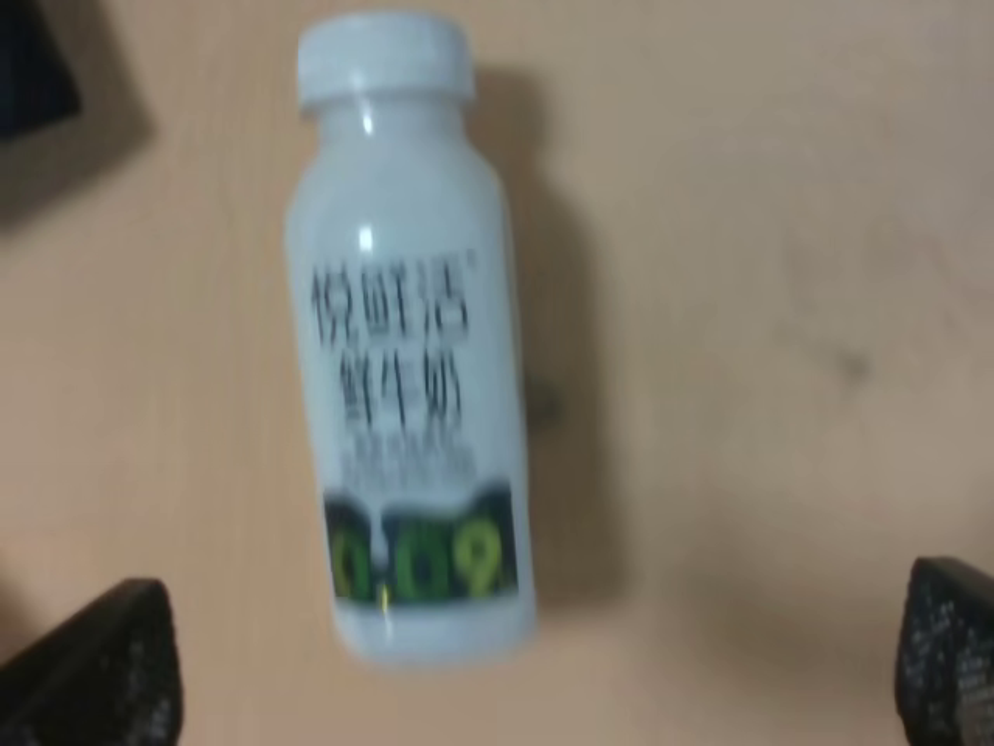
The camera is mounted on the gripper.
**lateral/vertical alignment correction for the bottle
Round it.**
Left: 1 inch / up: 0 inches.

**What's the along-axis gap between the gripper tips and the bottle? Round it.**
Around 4 inches.

